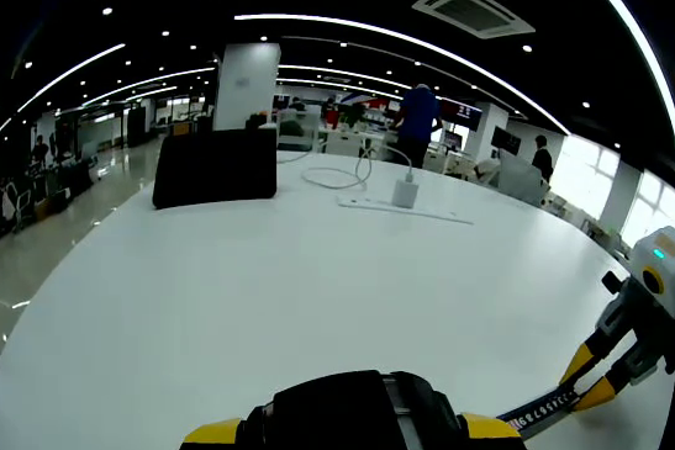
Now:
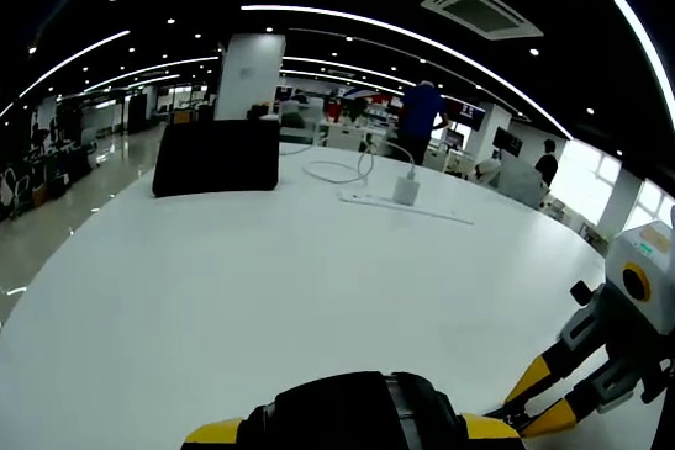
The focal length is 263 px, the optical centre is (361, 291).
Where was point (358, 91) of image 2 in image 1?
[355, 97]
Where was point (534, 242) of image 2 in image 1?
[536, 239]
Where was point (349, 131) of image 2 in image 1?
[348, 137]
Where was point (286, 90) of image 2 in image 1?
[284, 99]
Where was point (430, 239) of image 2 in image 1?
[430, 241]
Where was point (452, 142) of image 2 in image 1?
[450, 143]
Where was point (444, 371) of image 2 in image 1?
[446, 370]
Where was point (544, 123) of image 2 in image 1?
[542, 121]
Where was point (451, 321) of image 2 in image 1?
[453, 321]
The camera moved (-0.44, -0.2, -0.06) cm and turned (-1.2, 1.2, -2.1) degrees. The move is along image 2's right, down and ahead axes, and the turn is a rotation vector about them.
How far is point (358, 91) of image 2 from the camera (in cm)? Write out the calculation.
In image 1: (355, 97)
Lens distortion: too large to triangulate
Depth by eye ~ 485.4 cm
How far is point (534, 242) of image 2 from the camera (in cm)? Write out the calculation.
In image 1: (536, 239)
Lens distortion: too large to triangulate
Depth by eye ~ 60.1 cm
